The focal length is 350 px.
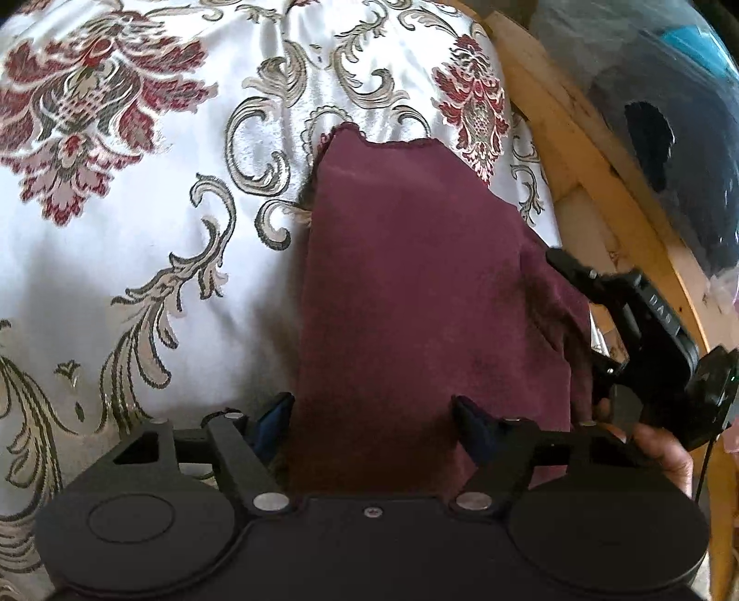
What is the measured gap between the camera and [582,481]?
6.0 cm

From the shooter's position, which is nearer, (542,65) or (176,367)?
(176,367)

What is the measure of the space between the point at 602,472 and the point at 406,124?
292mm

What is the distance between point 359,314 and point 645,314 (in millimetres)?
171

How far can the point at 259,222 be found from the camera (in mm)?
190

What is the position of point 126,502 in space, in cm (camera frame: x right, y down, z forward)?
(-5.0, 3.7, 4.9)

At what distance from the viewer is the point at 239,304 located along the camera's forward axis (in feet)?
0.548

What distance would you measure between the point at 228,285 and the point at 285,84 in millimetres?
161

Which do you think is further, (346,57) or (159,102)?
(346,57)

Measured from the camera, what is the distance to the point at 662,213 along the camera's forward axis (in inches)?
12.24

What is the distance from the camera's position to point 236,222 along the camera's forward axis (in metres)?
0.181

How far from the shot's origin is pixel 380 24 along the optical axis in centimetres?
27.1

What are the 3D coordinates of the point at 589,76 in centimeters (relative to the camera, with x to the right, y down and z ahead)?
(28.1, -31.6, 30.1)

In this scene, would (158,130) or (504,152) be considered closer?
(158,130)

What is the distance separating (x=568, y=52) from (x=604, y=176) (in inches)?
7.49

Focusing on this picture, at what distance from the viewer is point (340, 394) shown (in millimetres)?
143

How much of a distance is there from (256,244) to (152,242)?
6.0cm

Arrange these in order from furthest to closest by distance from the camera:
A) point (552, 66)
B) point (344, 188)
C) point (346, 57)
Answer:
point (552, 66) > point (346, 57) > point (344, 188)

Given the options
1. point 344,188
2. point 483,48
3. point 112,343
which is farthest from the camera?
point 483,48

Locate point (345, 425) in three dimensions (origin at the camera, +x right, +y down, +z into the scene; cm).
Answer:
(-1.2, 4.4, 13.9)

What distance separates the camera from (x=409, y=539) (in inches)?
1.97

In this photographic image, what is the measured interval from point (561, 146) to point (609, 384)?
34.0 centimetres

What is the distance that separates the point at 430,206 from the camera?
0.679 ft
